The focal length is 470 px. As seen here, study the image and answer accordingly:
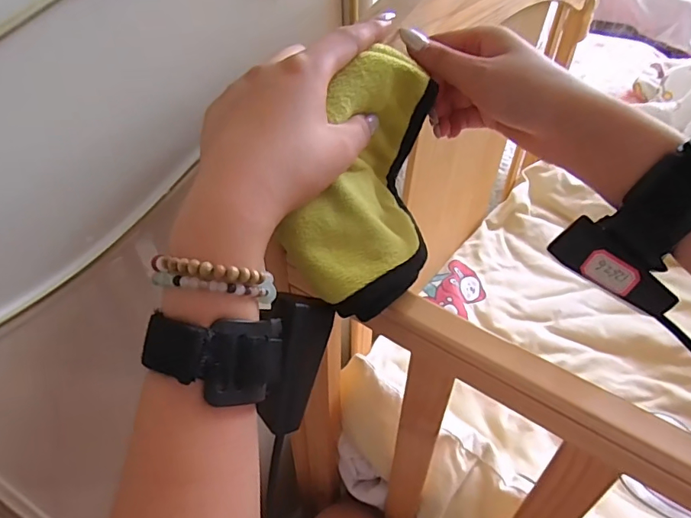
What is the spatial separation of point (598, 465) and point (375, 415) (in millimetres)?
199

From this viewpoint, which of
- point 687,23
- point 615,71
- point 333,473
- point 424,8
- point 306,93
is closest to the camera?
point 306,93

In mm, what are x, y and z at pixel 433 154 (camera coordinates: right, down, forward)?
(85, -101, 456)

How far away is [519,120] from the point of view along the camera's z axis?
282 mm

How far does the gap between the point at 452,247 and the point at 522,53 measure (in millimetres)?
420

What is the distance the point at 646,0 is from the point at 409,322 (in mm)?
1447

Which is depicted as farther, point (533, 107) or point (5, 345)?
point (533, 107)

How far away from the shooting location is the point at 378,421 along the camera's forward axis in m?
0.41

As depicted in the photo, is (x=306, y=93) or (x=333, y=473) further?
(x=333, y=473)

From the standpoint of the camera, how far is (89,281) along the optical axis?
26.1 centimetres

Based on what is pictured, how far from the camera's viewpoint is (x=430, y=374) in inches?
11.29

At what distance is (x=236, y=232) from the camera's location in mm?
200

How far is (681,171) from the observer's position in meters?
0.24

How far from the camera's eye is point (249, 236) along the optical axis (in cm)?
20.2

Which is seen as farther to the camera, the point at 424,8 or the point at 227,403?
the point at 424,8

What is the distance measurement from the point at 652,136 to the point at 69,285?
0.32 metres

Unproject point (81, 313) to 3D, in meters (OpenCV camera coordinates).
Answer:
(-0.149, 0.031, 0.266)

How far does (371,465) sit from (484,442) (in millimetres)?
106

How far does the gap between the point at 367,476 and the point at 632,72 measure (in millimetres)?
1072

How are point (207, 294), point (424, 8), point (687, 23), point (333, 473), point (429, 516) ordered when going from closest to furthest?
1. point (207, 294)
2. point (424, 8)
3. point (429, 516)
4. point (333, 473)
5. point (687, 23)

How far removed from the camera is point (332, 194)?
0.824 ft

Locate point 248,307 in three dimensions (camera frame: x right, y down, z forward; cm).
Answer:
(-4.2, 2.1, 20.6)

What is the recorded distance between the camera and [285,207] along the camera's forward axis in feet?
0.71
